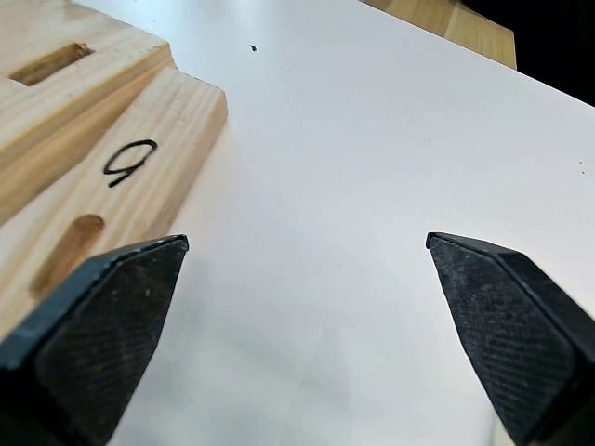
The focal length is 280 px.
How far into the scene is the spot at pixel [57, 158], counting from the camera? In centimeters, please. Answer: Maybe 11.9 cm.
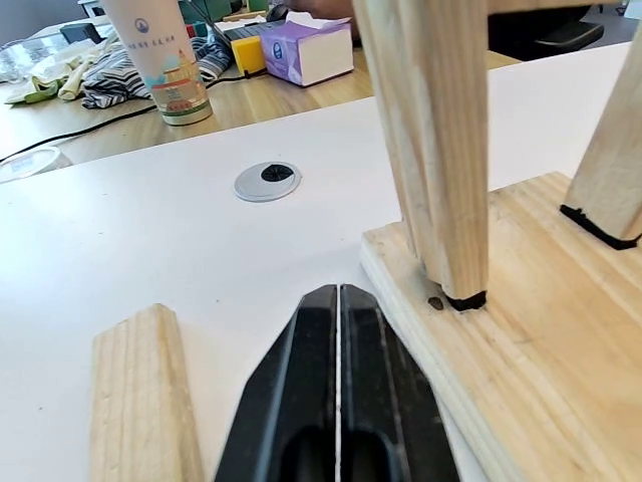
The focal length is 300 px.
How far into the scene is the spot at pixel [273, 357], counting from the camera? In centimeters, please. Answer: Maybe 6.5 cm.
